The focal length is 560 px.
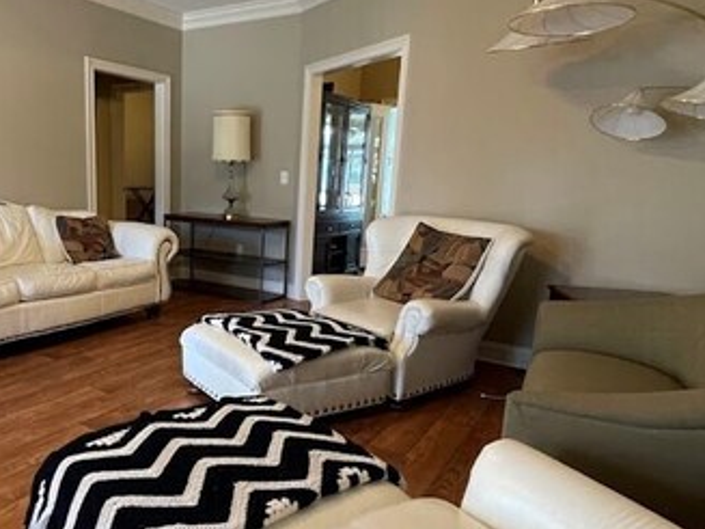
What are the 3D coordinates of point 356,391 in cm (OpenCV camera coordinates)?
(-1, 58, 258)

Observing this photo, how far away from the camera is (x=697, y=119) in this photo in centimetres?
323

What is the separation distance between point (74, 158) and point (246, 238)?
1668mm

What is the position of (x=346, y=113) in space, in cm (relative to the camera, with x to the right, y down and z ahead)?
(-12, -139, 543)

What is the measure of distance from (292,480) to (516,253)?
6.71 feet

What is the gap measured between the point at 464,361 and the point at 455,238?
2.16 ft

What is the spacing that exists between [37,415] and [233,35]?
3853 millimetres

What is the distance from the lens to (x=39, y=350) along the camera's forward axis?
124 inches

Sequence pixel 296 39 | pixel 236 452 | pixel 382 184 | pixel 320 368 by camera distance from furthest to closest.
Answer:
1. pixel 382 184
2. pixel 296 39
3. pixel 320 368
4. pixel 236 452

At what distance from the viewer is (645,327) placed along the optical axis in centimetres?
235

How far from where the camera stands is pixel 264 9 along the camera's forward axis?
4.81m

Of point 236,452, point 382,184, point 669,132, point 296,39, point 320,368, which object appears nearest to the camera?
point 236,452

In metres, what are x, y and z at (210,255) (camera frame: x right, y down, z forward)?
(-1.41, -0.08, 5.31)

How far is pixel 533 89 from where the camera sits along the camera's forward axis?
3501 mm

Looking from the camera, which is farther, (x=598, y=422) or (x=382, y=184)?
(x=382, y=184)

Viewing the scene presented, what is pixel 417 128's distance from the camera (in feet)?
12.6

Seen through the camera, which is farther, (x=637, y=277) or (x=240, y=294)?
(x=240, y=294)

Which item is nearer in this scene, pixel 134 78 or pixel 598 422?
pixel 598 422

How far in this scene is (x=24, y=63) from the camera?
3815 millimetres

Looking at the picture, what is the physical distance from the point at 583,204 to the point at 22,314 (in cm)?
324

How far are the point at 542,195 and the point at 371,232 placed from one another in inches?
38.2

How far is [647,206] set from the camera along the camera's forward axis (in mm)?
3330

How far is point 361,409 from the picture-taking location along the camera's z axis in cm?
268
